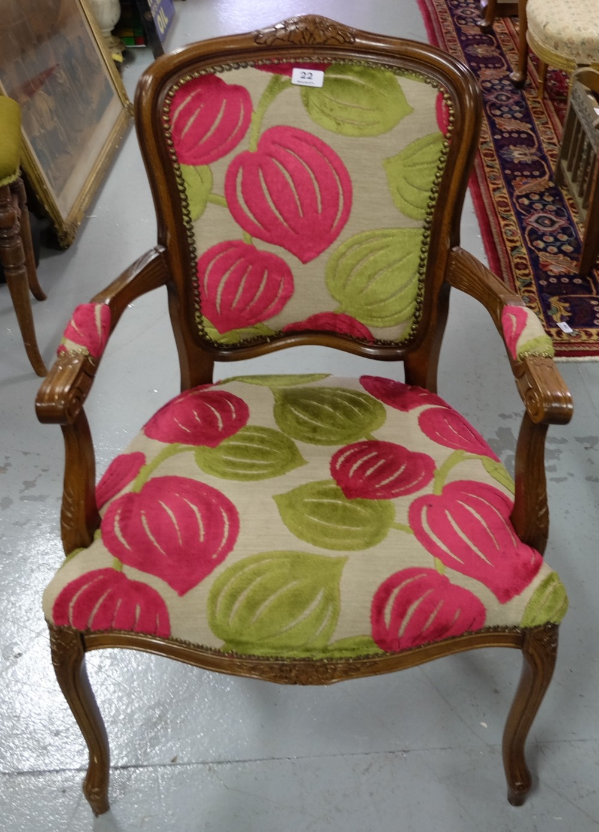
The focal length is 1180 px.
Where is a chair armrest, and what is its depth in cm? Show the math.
Position in the image: (532, 392)
Endpoints: (467, 252), (544, 549)
Size in the image = sqrt((544 - 467)**2 + (549 - 252)**2) = 307 px
Real size ~ 36.2 cm
Distance = focal length * real size / size in the image = 1180 * 36.2 / 307 = 139.1 cm
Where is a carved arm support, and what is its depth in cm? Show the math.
Position in the image: (73, 397)
Endpoints: (66, 552), (148, 252)
Size in the image = sqrt((148 - 66)**2 + (552 - 252)**2) = 311 px
Real size ~ 36.7 cm
Distance = focal length * real size / size in the image = 1180 * 36.7 / 311 = 139.2 cm
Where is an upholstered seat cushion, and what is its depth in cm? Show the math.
Position in the image: (306, 524)
Endpoints: (69, 557), (509, 524)
Size in the image = sqrt((509 - 69)**2 + (557 - 524)**2) = 441 px
Real size ~ 53.1 cm
Distance = focal length * real size / size in the image = 1180 * 53.1 / 441 = 142.1 cm
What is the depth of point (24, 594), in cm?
188.5
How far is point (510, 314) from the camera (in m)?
1.461
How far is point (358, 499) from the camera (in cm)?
145.7
